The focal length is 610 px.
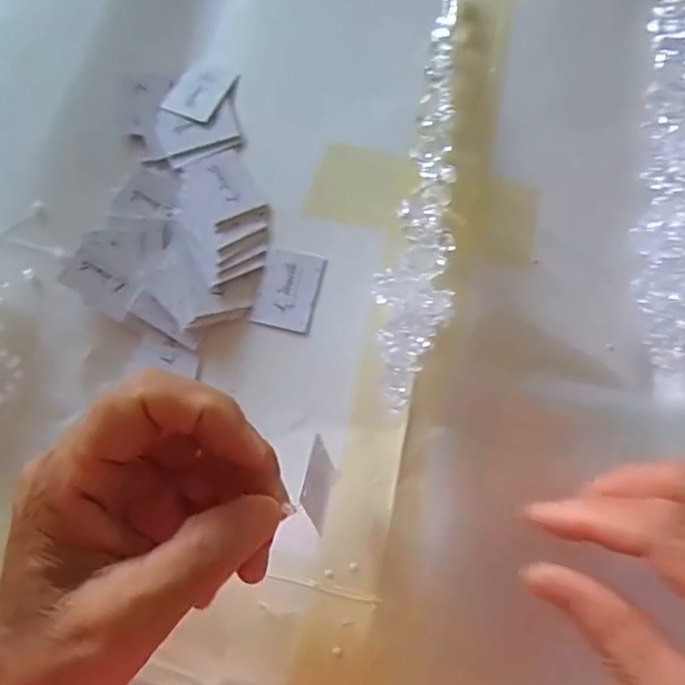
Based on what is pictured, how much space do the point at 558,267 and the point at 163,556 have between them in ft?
0.735

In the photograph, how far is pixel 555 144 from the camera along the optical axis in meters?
0.326

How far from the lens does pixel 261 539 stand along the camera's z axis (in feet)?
0.649

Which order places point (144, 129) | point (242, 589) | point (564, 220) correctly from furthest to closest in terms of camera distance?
point (144, 129)
point (564, 220)
point (242, 589)

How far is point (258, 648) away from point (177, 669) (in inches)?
1.44

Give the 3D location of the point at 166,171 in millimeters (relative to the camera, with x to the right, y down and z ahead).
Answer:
(-98, -95, 339)

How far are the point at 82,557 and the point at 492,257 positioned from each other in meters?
0.222

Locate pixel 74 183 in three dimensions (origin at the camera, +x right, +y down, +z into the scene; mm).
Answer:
(-150, -89, 340)

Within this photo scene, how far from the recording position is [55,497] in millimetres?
182

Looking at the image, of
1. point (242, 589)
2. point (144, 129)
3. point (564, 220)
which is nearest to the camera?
point (242, 589)

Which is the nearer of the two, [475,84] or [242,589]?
[242,589]

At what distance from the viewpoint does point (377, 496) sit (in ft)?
0.902

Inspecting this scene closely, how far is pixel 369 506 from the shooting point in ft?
0.901

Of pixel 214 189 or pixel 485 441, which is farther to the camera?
pixel 214 189

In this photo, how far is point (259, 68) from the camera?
1.190ft

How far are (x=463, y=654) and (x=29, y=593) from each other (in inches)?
6.90

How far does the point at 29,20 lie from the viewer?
397 millimetres

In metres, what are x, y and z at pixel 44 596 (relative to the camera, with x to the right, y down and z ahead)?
(-0.088, 0.075, 0.180)

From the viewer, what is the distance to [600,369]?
0.949 feet

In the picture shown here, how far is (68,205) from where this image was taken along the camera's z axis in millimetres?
333

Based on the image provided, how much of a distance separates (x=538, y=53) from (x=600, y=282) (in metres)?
0.144

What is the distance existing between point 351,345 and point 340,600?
0.117 metres

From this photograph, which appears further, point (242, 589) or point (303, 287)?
point (303, 287)
